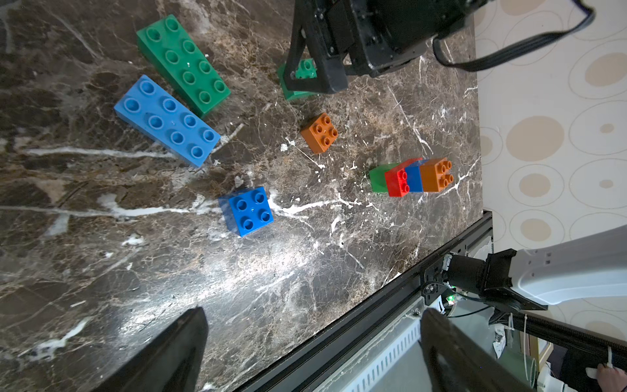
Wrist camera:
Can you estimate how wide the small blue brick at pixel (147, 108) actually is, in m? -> around 0.033 m
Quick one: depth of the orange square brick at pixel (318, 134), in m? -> around 0.251 m
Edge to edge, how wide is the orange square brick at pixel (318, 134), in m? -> around 0.036 m
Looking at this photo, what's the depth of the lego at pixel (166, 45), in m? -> around 0.166 m
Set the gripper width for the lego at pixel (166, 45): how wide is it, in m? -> around 0.034 m
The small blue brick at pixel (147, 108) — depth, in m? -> around 0.159 m
